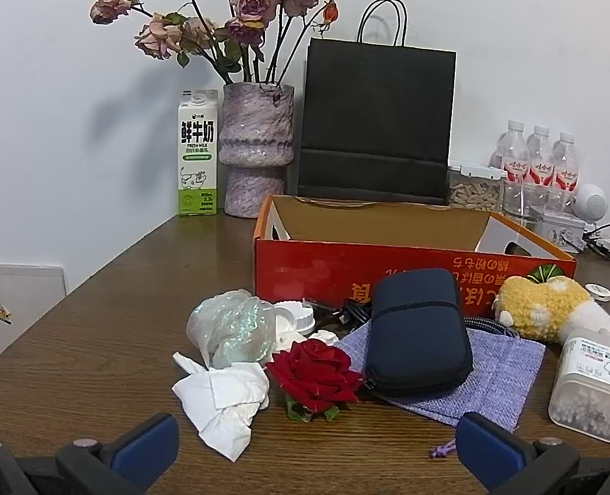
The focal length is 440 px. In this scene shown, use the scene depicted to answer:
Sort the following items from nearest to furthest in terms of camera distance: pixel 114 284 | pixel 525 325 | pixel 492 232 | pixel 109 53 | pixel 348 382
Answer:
pixel 348 382 → pixel 525 325 → pixel 114 284 → pixel 492 232 → pixel 109 53

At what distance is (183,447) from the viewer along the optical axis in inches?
8.82

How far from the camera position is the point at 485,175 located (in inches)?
28.22

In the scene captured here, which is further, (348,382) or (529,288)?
(529,288)

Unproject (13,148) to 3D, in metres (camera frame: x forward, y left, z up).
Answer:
(0.876, 0.706, 0.268)

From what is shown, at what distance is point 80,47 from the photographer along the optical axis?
0.808m

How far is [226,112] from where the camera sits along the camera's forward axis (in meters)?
0.727

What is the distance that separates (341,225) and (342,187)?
15.6cm

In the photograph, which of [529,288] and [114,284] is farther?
[114,284]

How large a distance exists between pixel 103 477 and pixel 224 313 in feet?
0.709

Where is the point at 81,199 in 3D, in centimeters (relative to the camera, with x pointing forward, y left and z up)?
(90.1, 50.8, 12.3)

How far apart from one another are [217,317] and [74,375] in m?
0.123

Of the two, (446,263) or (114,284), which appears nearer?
(446,263)

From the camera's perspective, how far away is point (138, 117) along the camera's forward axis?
84.6 centimetres

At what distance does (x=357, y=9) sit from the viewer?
75.4 cm

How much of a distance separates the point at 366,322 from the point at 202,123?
54.5 cm

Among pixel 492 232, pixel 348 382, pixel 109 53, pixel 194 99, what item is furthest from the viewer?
pixel 109 53

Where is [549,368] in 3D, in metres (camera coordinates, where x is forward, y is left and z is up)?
(0.317, -0.207, -0.096)

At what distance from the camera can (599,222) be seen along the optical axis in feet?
2.695

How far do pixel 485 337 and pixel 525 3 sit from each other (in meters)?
0.776

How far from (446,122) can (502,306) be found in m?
0.433

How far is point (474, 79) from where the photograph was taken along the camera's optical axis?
774 mm

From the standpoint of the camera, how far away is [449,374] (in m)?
0.248
